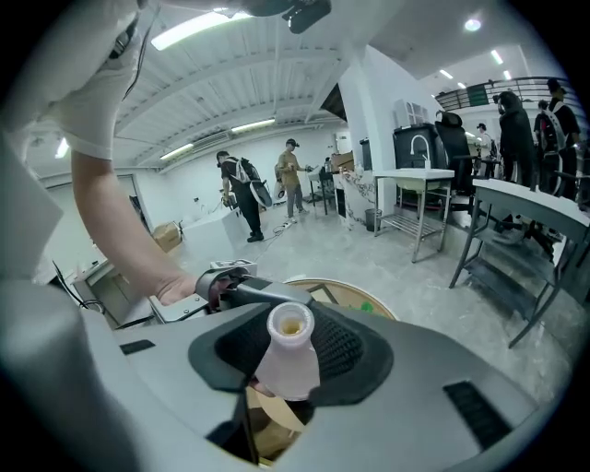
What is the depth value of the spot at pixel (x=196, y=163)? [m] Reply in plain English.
The estimated depth of the spot at pixel (x=196, y=163) from the camera is 4.301 meters.

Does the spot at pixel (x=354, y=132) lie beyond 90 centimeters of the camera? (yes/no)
yes

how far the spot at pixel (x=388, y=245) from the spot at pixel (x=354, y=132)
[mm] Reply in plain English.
The real-world distance between the spot at pixel (x=388, y=245) and the spot at pixel (x=354, y=132) is approximately 2135 millimeters.

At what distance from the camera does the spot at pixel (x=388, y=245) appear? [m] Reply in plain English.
The spot at pixel (x=388, y=245) sits 1.399 meters from the camera.

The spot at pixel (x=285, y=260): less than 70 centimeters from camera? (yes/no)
no

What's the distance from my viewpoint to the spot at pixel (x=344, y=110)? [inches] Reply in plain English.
The estimated depth of the spot at pixel (x=344, y=110) from the camera is 113.3 inches.

